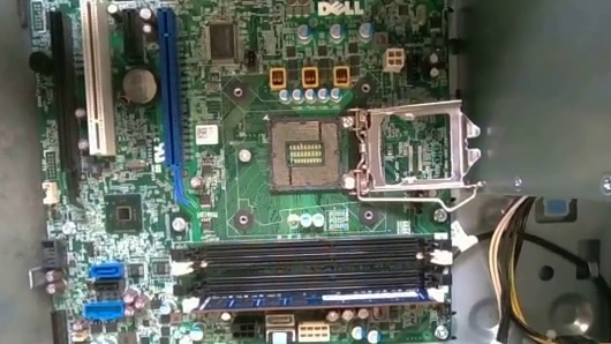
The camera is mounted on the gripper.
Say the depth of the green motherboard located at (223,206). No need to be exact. Close to 27 centimetres.
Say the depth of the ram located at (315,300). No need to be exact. Close to 26 centimetres.
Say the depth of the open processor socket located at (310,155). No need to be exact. Close to 27 centimetres.
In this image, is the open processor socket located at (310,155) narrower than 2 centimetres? no
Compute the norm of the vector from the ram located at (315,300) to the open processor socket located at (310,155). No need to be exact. About 9 centimetres apart.
